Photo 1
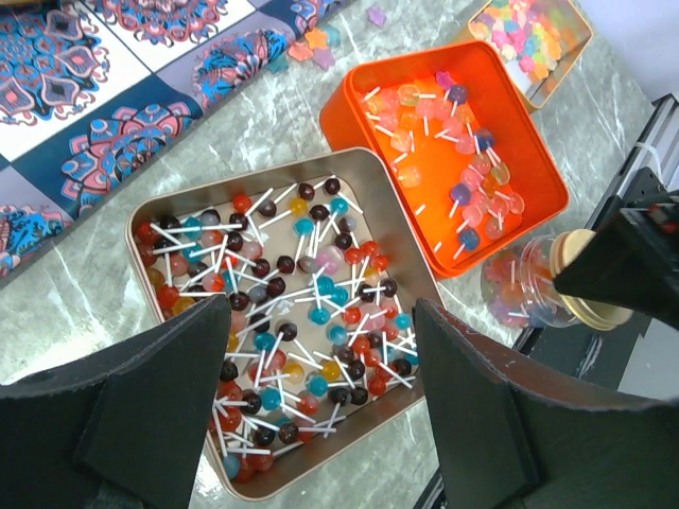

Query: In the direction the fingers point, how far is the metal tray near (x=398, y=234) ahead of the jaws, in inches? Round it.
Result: 5 in
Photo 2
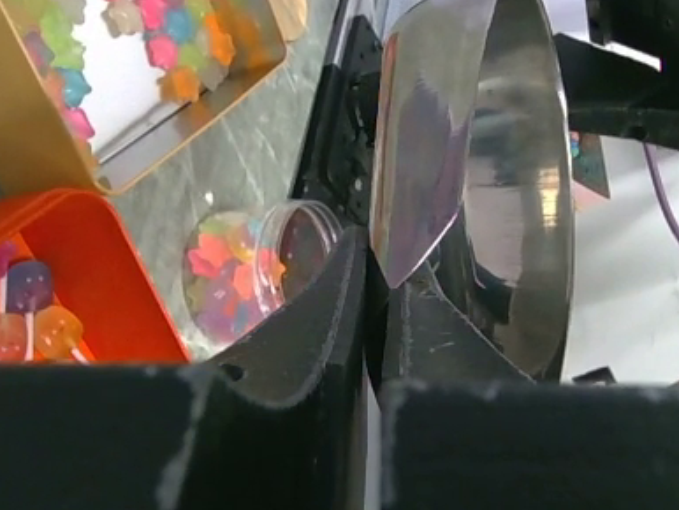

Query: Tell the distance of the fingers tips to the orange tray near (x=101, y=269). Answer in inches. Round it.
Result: 7 in
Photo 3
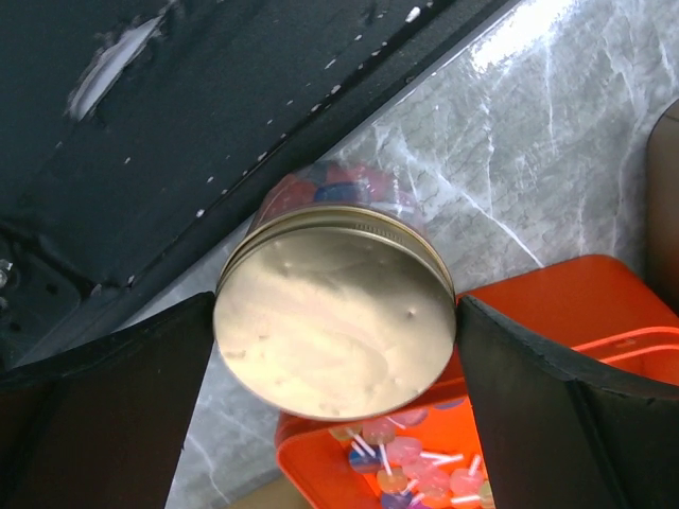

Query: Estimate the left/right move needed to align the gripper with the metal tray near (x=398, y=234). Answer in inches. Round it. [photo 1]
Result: right 2 in
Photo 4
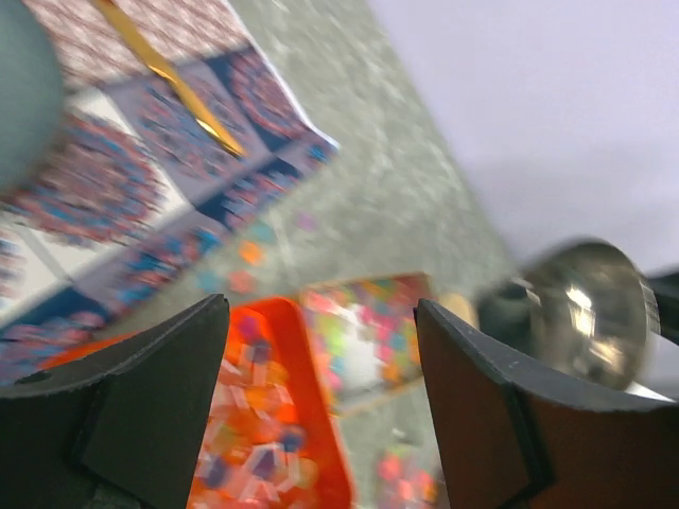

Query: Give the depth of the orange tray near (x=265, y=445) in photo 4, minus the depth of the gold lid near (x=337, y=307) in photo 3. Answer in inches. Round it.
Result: 8 in
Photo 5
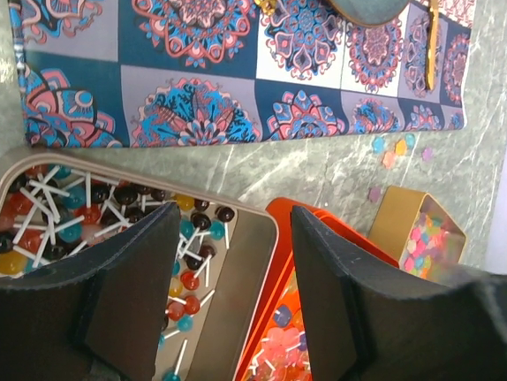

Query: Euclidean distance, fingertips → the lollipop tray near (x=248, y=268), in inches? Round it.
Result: 6 in
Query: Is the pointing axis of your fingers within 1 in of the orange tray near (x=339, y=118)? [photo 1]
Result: no
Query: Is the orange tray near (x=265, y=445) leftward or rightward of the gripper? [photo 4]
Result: left
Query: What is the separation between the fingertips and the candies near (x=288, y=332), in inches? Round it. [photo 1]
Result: 6 in
